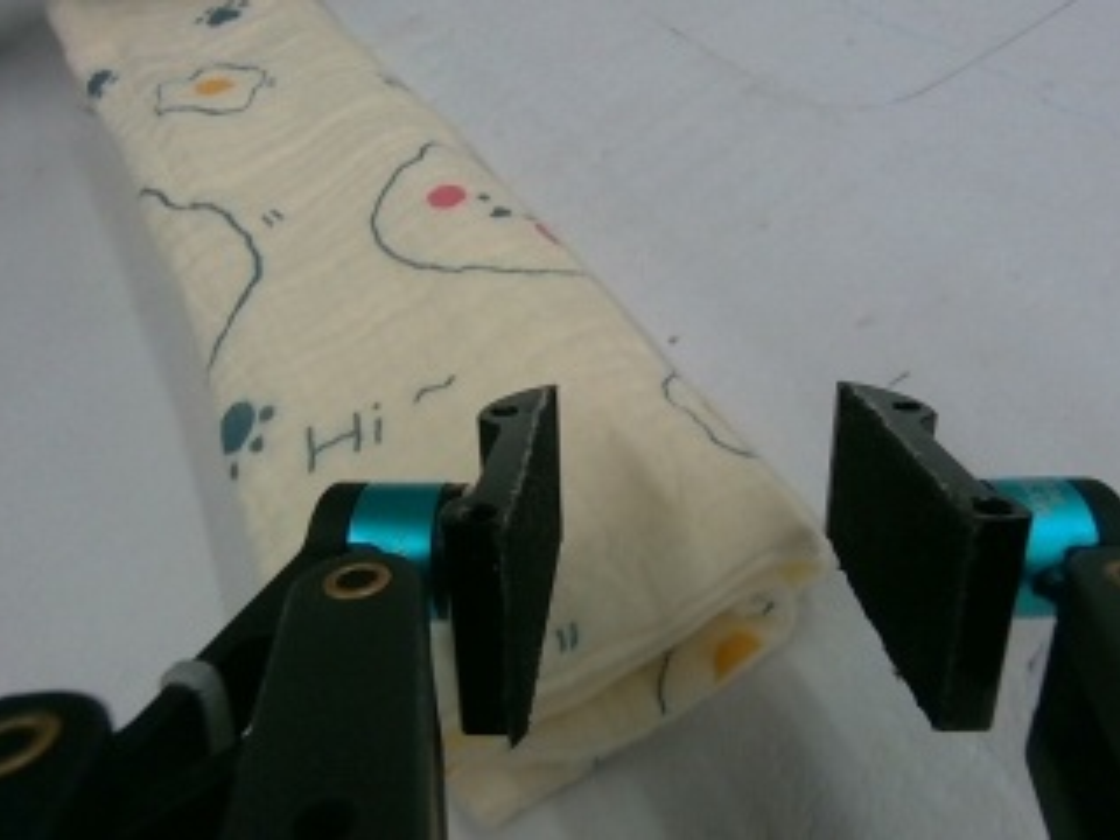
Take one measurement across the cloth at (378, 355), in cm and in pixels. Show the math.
Real span ≈ 7.2 cm
Edges: (236, 475), (536, 222)
Span in pixels = sqrt((536 - 236)^2 + (475 - 222)^2) = 392 px
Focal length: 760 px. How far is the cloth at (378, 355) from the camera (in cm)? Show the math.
Depth = focal length * real span / span in pixels = 760 * 7.2 / 392 = 14.0 cm
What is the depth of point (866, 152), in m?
0.170
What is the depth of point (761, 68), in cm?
19.5
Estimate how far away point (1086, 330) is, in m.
0.133
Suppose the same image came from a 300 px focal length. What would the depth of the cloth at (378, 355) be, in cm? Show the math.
Depth = focal length * real span / span in pixels = 300 * 7.2 / 392 = 5.5 cm
